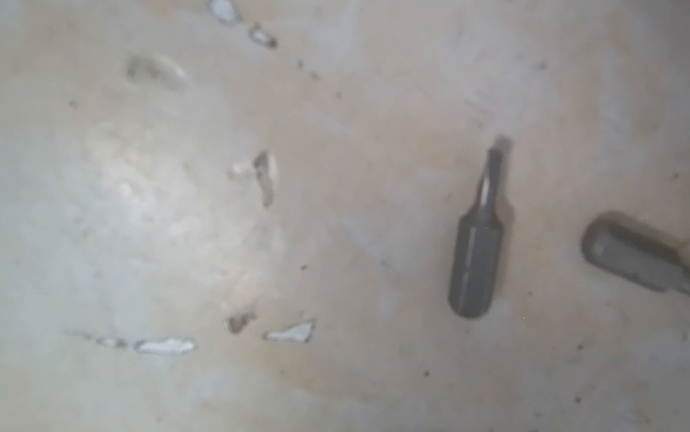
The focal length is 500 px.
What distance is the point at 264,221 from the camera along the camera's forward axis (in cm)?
8.3

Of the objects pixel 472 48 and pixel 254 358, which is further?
pixel 254 358

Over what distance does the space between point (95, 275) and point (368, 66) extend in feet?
0.182

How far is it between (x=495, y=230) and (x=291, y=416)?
0.160 ft

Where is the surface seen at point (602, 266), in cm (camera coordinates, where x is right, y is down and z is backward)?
(4.3, 0.8, -7.7)

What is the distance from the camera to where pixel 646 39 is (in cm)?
6.7

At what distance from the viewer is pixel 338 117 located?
7.7cm

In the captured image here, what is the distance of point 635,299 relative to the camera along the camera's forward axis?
7.9 cm

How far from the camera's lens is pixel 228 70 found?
0.252 ft

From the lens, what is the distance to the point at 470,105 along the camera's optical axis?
7.3 centimetres

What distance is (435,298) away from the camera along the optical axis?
3.29 inches

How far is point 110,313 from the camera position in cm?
9.2

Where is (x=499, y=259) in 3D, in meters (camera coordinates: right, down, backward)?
(0.026, 0.007, -0.080)

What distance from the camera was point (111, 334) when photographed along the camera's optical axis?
0.306ft

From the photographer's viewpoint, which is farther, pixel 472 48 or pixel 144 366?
pixel 144 366

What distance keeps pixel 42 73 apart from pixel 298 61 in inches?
1.47

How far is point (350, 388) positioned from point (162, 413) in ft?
0.113

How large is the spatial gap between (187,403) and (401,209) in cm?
5.2

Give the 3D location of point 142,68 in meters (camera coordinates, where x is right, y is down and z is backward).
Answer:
(-0.029, -0.020, -0.078)

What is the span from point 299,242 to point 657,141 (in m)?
0.059
